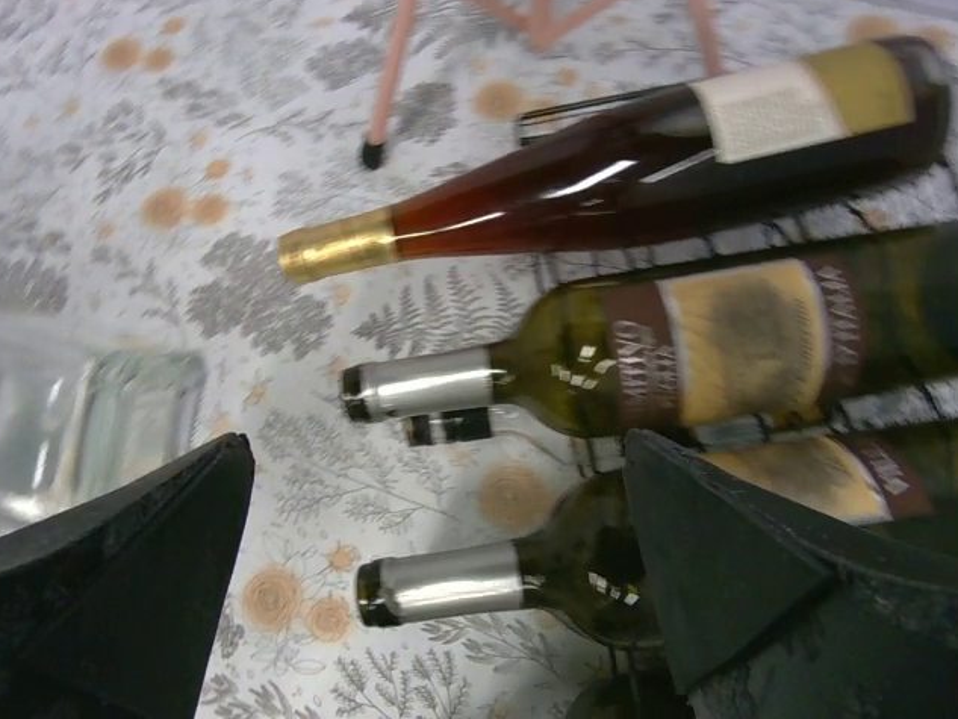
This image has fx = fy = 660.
Prompt: Along the approach axis, how far is the wine bottle at [739, 147] ahead of the jaws (millimetres)? Return JSON.
Response: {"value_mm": 179}

Prompt: How far to the side of the end effector does the green bottle at [957, 485] lie (millimetres)? Return JSON. Use signs: + is right.
Response: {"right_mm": 192}

Prompt: How far should the hand move laterally to line up with the wine bottle at [739, 147] (millimetres)? Return JSON. Use signs: + is right.
Response: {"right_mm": 134}

Prompt: Along the approach axis only, how far from the fingertips to the green bottle at [957, 485] (millimetres)? Return JSON.
Response: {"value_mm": 38}

